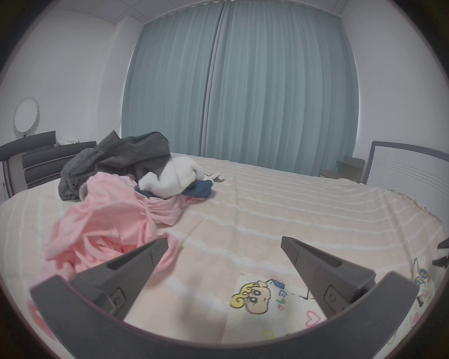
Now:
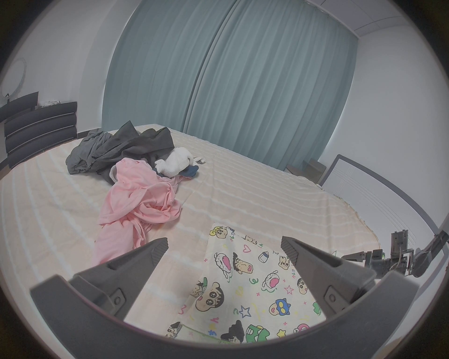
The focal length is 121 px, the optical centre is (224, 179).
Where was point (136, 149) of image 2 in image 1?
[116, 160]
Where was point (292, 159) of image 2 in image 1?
[325, 163]
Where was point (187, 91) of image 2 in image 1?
[198, 115]
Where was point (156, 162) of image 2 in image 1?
[143, 177]
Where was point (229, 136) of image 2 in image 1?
[250, 152]
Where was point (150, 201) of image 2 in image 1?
[103, 234]
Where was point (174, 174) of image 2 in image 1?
[172, 193]
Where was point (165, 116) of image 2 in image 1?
[181, 144]
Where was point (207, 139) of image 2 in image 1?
[227, 159]
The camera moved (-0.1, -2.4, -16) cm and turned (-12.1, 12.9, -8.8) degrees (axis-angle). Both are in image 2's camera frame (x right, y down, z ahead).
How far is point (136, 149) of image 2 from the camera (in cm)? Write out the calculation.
Same point in image 1: (116, 160)
Lens distortion: too large to triangulate
Depth by eye ~ 28.1 cm
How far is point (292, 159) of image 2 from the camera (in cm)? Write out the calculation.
Same point in image 1: (325, 163)
Lens distortion: too large to triangulate
Depth by eye ~ 147.4 cm
